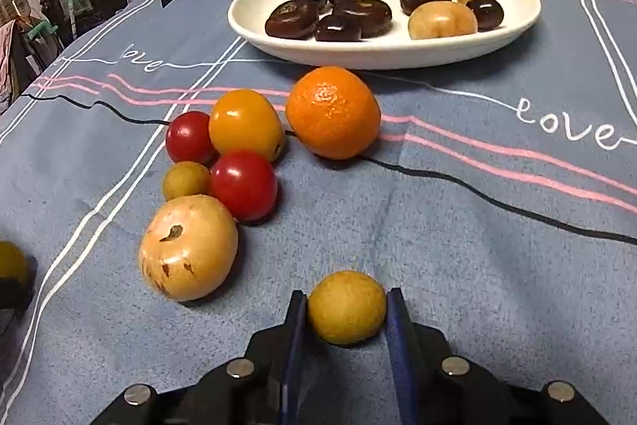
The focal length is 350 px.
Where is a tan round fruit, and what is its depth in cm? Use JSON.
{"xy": [189, 247], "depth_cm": 12.1}
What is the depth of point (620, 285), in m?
0.11
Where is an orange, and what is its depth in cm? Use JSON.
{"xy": [332, 112], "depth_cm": 14.7}
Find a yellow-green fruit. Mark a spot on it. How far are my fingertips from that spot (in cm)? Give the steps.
Where the fingertips would meet: pixel (352, 308), depth ≈ 12.9 cm
Yellow-green fruit: pixel (348, 301), depth ≈ 11.0 cm
Forward = object depth − fingertip depth = 11.0 − 12.9 = -1.9 cm
Right of the fingertips ≈ -0.1 cm
Down from the fingertips ≈ -0.8 cm
Distance = √(forward² + right² + down²) = √((-1.9)² + (-0.1)² + (-0.8)²) = 2.1 cm
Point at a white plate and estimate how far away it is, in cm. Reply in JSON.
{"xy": [393, 50], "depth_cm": 17.2}
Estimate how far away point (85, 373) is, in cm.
11.3
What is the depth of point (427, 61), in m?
0.18
